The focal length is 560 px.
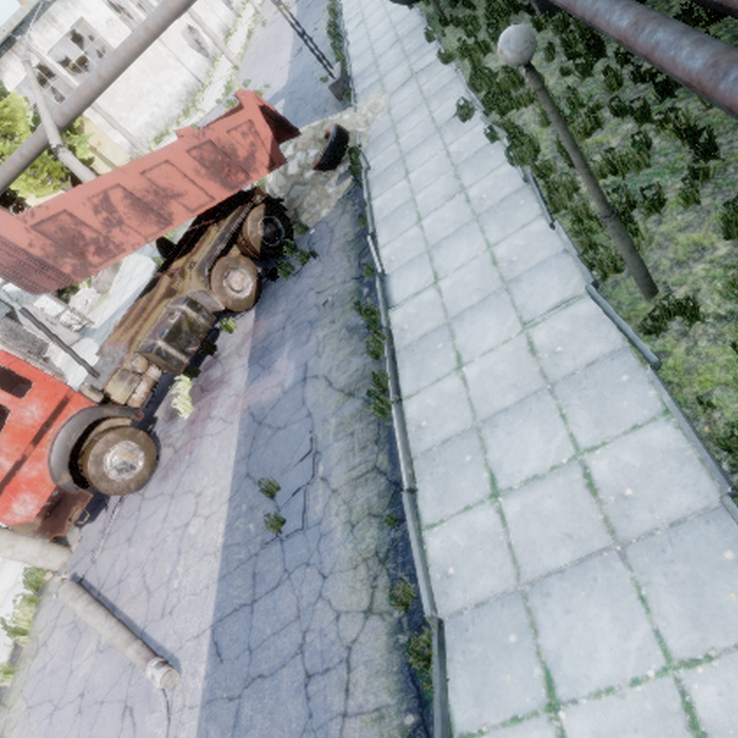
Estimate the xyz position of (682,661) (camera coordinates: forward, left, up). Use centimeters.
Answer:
(438, -240, -221)

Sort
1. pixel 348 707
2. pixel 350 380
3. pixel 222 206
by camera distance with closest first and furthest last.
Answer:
1. pixel 348 707
2. pixel 350 380
3. pixel 222 206

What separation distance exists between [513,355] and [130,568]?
750 centimetres

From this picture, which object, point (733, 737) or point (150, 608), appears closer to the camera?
point (733, 737)

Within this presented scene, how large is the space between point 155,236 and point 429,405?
6.89m

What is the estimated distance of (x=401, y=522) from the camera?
6865mm

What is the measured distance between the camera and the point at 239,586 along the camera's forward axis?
26.6ft

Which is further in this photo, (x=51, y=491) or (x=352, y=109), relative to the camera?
(x=352, y=109)

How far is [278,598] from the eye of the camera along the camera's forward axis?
7.50 m

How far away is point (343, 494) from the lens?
776cm

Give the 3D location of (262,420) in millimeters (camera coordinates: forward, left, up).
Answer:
(10084, 1838, -861)

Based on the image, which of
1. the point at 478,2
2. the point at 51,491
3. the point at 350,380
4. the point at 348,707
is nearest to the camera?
the point at 348,707

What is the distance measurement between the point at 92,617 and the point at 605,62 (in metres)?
12.7

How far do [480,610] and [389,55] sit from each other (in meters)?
17.4

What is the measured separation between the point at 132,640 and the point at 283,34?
35.0 metres

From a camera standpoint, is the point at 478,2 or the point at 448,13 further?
the point at 448,13

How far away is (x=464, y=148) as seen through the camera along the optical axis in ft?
36.0

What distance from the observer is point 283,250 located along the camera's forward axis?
1309 cm

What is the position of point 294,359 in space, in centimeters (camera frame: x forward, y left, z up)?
(1058, 137, 23)

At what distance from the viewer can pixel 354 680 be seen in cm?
616

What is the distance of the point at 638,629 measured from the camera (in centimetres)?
468

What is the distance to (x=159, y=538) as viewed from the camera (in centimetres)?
1009

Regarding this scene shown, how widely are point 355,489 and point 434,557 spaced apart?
5.55ft
